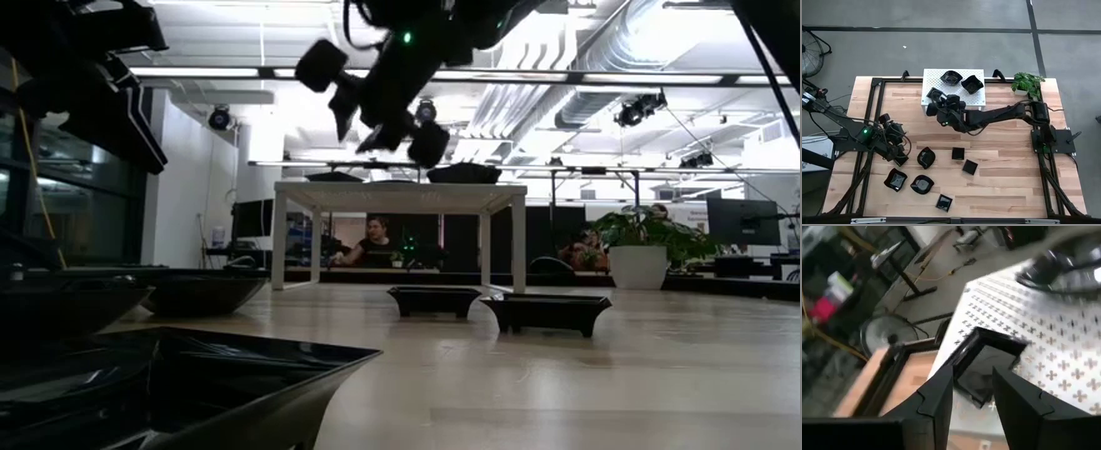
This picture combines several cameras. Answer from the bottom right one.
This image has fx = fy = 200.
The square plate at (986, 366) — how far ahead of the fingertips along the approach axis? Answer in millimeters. roughly 56 millimeters
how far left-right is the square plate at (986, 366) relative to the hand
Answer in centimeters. right: 1.6 centimeters
